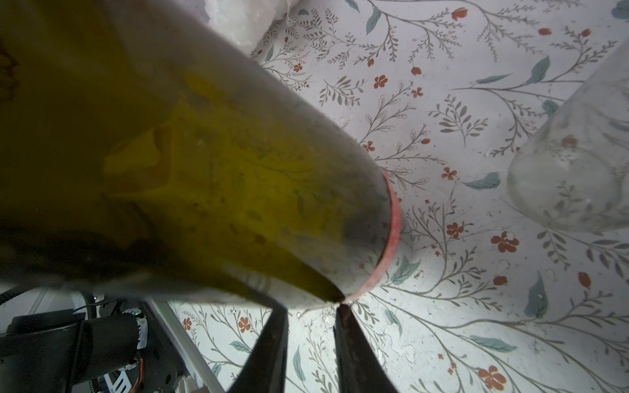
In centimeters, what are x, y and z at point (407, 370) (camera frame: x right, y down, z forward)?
(8.2, 14.3, 18.9)

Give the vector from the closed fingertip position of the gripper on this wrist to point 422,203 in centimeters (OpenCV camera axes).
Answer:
(10.8, -4.0, 12.1)

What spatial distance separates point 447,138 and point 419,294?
14.4 cm

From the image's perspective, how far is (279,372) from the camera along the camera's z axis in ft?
0.23

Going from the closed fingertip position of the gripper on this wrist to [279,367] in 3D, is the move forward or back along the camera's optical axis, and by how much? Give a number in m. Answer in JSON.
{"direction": "back", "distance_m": 0.022}

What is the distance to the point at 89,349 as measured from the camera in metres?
0.25

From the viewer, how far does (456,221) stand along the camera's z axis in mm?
201

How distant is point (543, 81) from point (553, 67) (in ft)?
0.05

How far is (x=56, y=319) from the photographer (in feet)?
0.69

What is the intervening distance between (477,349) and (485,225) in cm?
9.3

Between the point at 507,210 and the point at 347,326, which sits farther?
the point at 507,210

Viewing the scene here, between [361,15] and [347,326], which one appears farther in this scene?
[361,15]

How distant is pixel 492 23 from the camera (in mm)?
232

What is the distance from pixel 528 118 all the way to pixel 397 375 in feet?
0.80

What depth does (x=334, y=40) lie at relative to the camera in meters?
0.31

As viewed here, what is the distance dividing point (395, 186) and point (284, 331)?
0.19m

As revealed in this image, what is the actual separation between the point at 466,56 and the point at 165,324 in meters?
0.47

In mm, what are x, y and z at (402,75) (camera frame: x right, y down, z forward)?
(107, -128, 258)

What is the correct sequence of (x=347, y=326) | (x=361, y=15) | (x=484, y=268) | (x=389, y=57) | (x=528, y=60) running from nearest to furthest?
(x=347, y=326), (x=484, y=268), (x=528, y=60), (x=389, y=57), (x=361, y=15)

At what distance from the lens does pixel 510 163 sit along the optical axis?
195 mm

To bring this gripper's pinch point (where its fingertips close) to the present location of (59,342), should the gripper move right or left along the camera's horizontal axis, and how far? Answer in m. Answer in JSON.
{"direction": "left", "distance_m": 0.241}

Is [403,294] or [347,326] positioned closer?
[347,326]

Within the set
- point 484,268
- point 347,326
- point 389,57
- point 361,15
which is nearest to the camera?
point 347,326

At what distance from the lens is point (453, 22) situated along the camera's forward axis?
0.25 meters

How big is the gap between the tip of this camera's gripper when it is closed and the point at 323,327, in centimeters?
15.1

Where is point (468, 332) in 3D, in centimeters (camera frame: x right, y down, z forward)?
(12.8, 10.7, 17.9)

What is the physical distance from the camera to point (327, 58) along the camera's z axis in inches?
12.21
